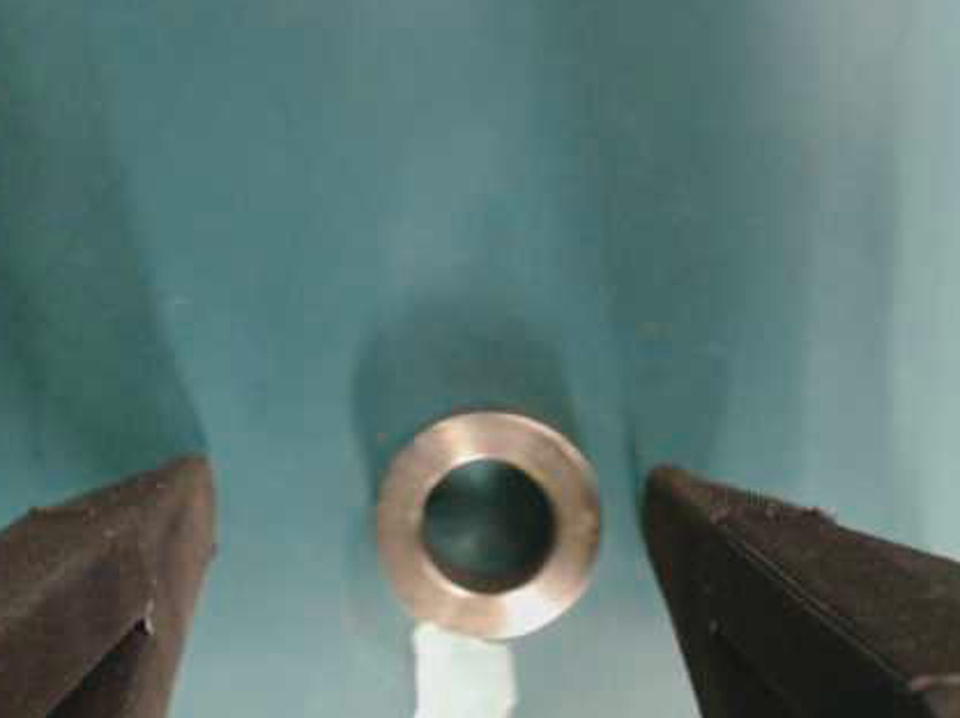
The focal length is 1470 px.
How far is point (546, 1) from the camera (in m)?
0.162
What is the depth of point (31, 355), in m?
0.165
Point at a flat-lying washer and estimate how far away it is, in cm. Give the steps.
Pixel: (484, 523)
Edges: (460, 632), (514, 416)
Apparent size = √((514 - 460)² + (632 - 416)²) = 223 px
Physical size ≈ 2.5 cm
Depth = focal length · physical size / apparent size = 1470 · 2.5 / 223 = 16.5 cm
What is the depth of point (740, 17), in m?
0.163
